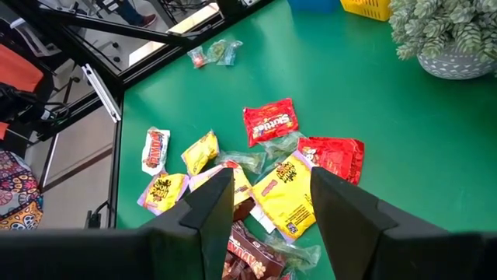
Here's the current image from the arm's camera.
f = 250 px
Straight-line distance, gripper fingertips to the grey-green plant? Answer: 0.284 m from the fingertips.
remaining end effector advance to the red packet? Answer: Approximately 0.283 m.
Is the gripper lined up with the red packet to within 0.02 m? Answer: no
